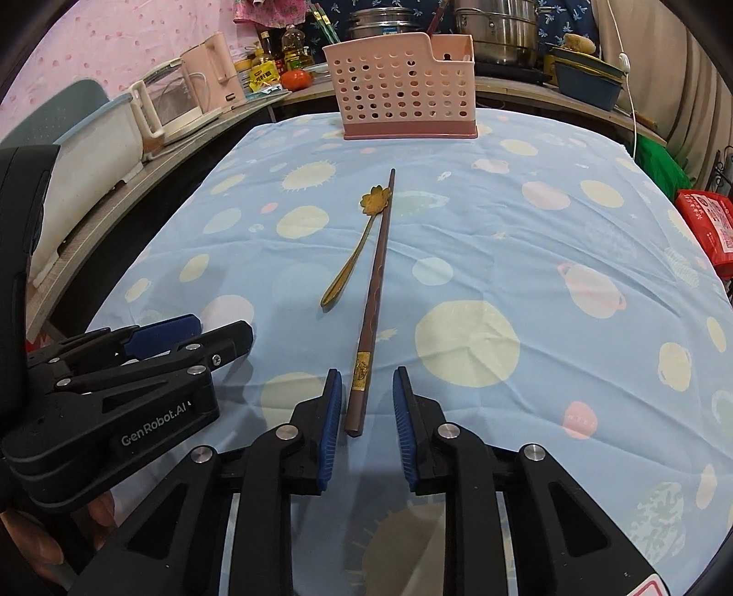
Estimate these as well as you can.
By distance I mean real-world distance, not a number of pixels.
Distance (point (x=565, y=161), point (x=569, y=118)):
516 millimeters.
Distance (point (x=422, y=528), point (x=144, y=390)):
113 millimeters.
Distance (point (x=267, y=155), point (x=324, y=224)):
258 millimeters.
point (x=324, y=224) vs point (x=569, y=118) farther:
Point (x=569, y=118).
